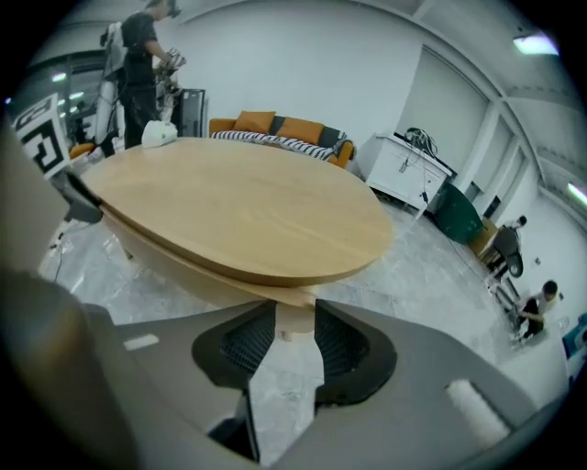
Need to know how much deeper point column 229, row 136 is than point column 355, row 266. I need it in millimeters. Just the number.
Answer:
1234
Point column 295, row 255 to point column 190, row 183, how far? I need it in millimeters. Just the number.
Answer:
190
What's the z-distance of point column 190, row 231 from the camera? I need it in millimeters. Just the number.
Answer:
108
From where this photo was taken, how far away is point column 269, row 111? I need it in millimeters. Just the number.
Answer:
1610
